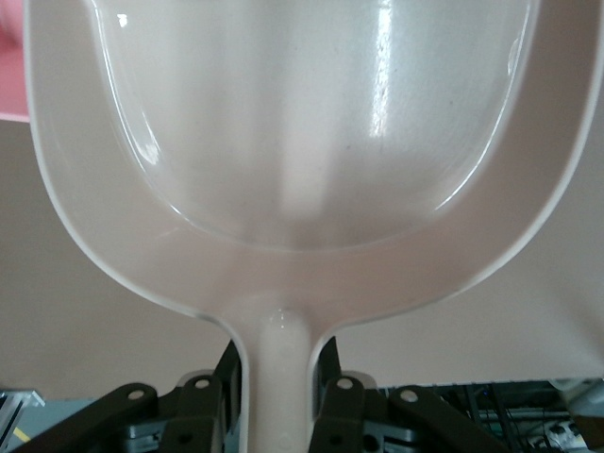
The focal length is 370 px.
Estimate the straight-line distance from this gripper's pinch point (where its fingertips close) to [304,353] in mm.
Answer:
34

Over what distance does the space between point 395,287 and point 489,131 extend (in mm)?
83

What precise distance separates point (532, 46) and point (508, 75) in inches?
0.51

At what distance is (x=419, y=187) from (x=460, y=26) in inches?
2.74

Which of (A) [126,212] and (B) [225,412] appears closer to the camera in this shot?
(B) [225,412]

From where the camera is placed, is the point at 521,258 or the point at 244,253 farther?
the point at 521,258

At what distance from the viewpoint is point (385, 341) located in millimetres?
556

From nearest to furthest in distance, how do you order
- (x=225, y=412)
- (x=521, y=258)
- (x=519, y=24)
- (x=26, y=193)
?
(x=225, y=412) → (x=519, y=24) → (x=26, y=193) → (x=521, y=258)

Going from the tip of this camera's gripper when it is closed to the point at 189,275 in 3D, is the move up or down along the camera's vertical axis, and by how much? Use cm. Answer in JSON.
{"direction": "up", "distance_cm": 4.3}

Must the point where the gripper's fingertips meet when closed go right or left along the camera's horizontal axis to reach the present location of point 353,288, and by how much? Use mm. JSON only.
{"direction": "right", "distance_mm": 31}

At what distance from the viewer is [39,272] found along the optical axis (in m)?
0.431

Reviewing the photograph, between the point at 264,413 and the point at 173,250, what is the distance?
8.2cm

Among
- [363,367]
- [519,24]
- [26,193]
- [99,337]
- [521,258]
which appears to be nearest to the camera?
[519,24]

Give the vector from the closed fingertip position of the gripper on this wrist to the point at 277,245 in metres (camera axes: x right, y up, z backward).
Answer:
(-0.003, 0.055, -0.021)

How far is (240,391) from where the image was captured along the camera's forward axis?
0.140m

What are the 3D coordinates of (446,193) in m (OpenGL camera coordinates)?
(0.067, 0.017, -0.173)

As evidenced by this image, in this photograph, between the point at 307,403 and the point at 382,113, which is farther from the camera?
the point at 382,113

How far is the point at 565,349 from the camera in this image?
61.1 centimetres

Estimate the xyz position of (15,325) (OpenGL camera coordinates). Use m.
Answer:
(-0.391, -0.128, -0.490)

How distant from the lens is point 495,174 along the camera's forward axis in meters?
0.160

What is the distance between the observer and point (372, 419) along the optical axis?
0.107 metres

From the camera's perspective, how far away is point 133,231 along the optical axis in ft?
0.525

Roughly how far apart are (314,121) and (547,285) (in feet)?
1.588

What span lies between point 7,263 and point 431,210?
476mm

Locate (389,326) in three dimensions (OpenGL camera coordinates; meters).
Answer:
(0.124, -0.140, -0.537)

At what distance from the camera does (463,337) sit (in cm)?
56.3

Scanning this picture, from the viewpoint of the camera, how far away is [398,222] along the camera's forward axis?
0.584ft
